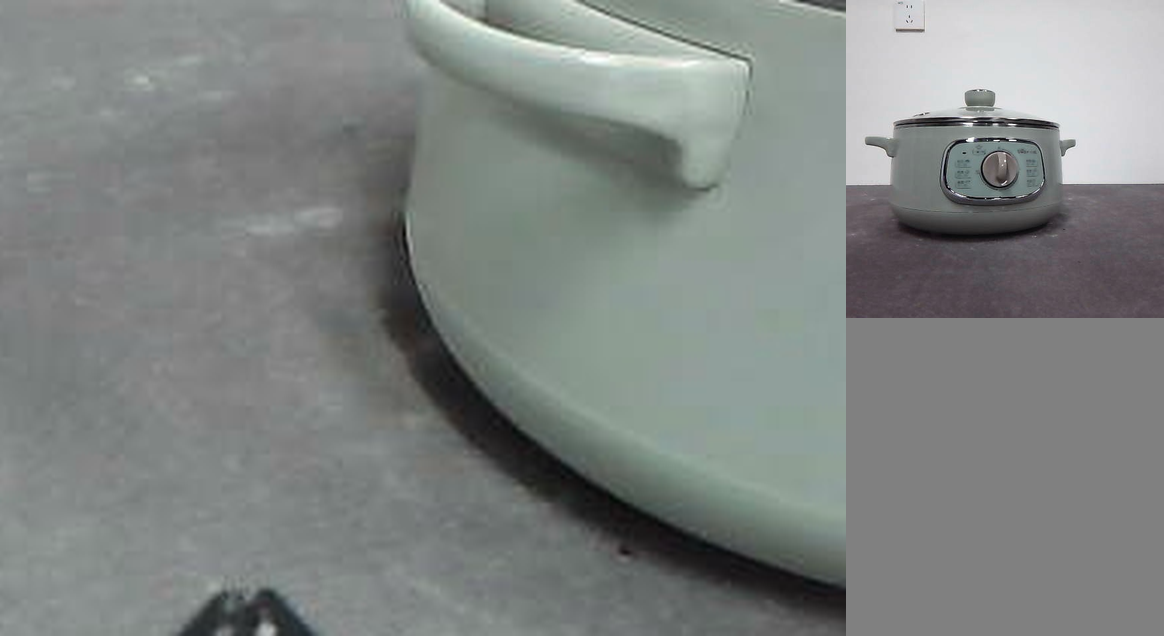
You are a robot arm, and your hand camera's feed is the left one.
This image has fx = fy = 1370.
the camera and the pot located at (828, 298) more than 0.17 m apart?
Yes.
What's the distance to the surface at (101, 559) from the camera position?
0.296 m.
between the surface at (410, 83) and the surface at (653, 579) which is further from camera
The surface at (410, 83).
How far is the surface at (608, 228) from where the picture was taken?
0.276 m.
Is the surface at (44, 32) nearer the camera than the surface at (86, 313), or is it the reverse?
The surface at (86, 313).
